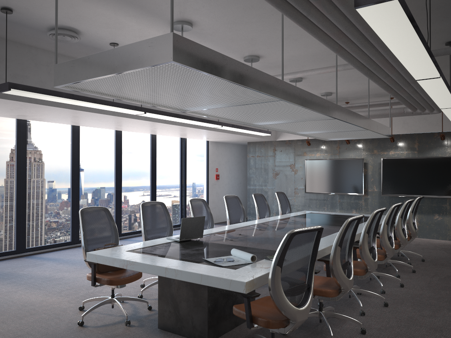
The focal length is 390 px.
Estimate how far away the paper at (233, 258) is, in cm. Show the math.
Edges: (206, 260), (253, 254)
Real size ≈ 43.8 cm
Size in pixels = √((253 - 206)² + (260 - 254)²) = 47 px
Depth = focal length · real size / size in pixels = 390 · 43.8 / 47 = 363.4 cm
